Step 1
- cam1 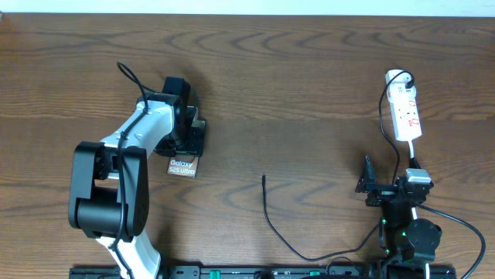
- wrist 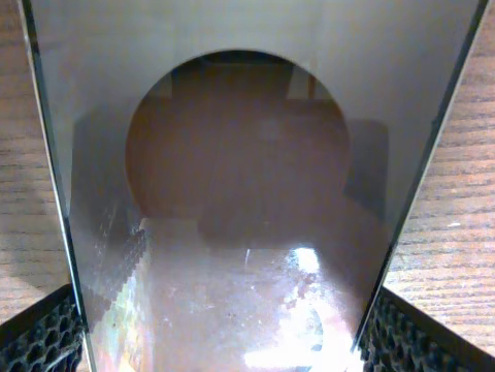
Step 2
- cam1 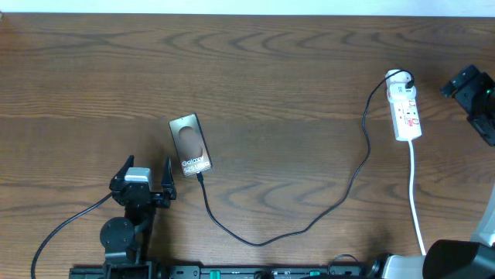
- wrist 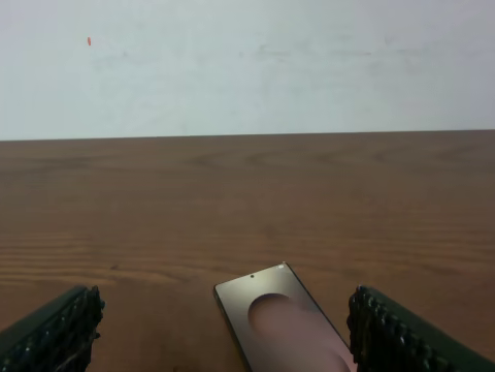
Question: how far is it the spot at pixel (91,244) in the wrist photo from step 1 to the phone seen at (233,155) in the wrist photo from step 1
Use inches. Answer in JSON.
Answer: {"answer_in": 1.8}

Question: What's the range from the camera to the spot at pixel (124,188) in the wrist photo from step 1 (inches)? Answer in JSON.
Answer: {"answer_in": 3.1}

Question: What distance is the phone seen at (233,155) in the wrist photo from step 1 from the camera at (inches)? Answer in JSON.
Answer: {"answer_in": 3.1}

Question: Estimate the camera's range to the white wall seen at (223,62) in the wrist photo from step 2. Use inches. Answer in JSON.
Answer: {"answer_in": 21.9}

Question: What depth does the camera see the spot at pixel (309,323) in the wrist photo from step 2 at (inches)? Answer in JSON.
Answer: {"answer_in": 10.9}

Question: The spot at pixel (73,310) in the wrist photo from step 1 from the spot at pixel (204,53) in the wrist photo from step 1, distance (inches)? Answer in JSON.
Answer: {"answer_in": 3.0}

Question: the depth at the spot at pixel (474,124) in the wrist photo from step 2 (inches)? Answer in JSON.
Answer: {"answer_in": 26.0}

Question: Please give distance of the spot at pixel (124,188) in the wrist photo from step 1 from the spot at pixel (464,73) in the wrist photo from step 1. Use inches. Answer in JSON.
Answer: {"answer_in": 3.2}

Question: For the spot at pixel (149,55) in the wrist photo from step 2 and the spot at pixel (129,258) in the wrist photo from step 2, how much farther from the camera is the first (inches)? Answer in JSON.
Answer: {"answer_in": 8.0}

